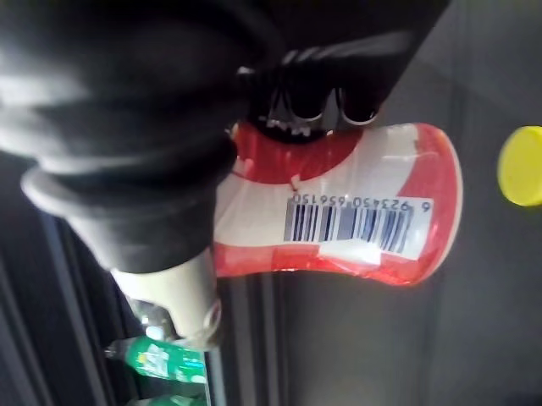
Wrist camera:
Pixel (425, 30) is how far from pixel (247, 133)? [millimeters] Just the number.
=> 57
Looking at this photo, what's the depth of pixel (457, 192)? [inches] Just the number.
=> 3.4
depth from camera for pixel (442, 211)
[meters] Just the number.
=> 0.086
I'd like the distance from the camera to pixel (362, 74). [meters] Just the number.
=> 0.077
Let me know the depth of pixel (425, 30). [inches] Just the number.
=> 2.5
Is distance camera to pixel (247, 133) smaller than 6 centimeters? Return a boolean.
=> false
